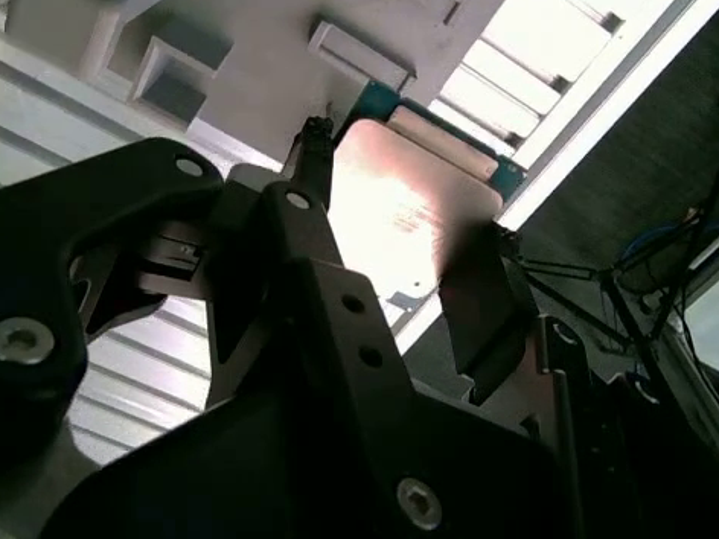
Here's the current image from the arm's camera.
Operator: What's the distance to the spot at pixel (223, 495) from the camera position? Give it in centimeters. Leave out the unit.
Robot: 6.3
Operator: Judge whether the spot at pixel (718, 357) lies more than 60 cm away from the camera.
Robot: Yes
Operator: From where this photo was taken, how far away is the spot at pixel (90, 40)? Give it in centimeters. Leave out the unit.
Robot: 18.1
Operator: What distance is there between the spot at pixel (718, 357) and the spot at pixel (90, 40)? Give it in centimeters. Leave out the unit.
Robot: 155.2
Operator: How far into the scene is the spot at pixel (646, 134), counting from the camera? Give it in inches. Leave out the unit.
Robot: 48.8
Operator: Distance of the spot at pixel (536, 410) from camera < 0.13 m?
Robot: Yes
